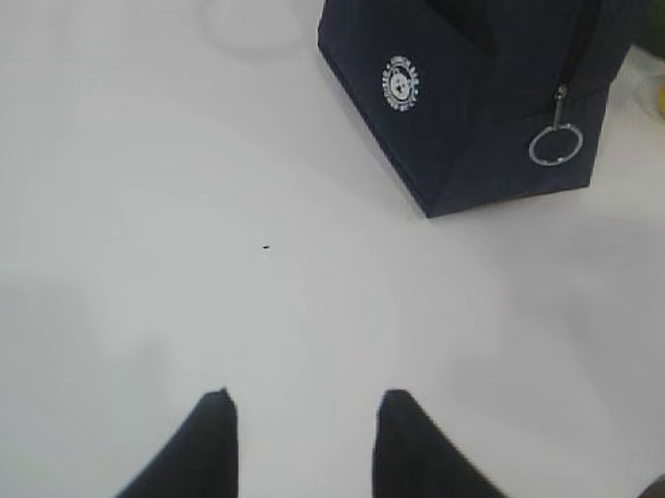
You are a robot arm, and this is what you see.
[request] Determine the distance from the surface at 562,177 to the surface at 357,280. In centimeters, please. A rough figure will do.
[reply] About 15 cm.
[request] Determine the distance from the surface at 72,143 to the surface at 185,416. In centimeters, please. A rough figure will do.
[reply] About 24 cm.
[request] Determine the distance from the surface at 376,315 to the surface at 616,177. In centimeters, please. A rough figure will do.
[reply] About 20 cm.
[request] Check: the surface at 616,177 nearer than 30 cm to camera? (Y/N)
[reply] N.
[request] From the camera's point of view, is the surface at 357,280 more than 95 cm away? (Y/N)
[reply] N.
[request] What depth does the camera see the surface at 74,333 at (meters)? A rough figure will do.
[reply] About 0.41 m.
